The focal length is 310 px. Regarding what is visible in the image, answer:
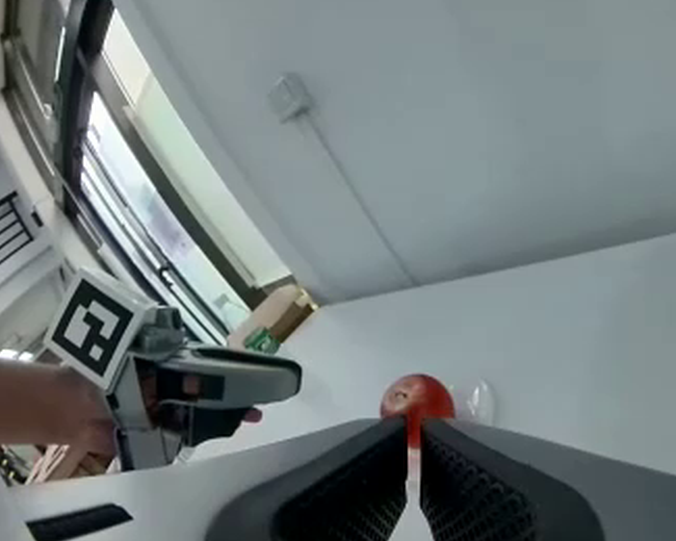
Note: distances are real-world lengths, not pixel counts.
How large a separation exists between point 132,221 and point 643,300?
2.523 metres

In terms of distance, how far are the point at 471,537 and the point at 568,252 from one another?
0.590 m

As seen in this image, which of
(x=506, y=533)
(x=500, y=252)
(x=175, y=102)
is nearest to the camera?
(x=506, y=533)

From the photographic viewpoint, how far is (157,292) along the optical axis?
102.01 inches

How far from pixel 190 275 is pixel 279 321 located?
4.738ft

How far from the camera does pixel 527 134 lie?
1.396 feet

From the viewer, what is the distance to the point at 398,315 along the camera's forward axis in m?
0.593

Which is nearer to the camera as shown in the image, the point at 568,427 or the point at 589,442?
the point at 589,442

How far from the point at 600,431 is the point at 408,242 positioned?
1.734ft

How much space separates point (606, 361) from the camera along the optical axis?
0.234 m

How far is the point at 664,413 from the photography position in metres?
0.156

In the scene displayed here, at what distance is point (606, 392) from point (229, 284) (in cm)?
168.6

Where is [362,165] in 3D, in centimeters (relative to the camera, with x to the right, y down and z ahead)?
(4.6, -21.5, 62.5)

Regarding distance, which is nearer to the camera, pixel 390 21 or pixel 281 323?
pixel 390 21

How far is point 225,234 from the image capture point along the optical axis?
158.9 centimetres

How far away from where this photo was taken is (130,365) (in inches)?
8.19

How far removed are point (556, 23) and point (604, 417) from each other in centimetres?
51.9

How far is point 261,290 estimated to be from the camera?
67.82 inches

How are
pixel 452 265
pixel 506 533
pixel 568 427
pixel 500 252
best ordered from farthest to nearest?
1. pixel 452 265
2. pixel 500 252
3. pixel 568 427
4. pixel 506 533

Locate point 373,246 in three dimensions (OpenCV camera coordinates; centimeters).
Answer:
(8.1, -5.6, 73.2)

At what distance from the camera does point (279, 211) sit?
2.711ft

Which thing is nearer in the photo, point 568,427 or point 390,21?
point 568,427

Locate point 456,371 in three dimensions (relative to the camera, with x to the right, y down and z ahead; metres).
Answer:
(0.149, 0.133, 0.376)
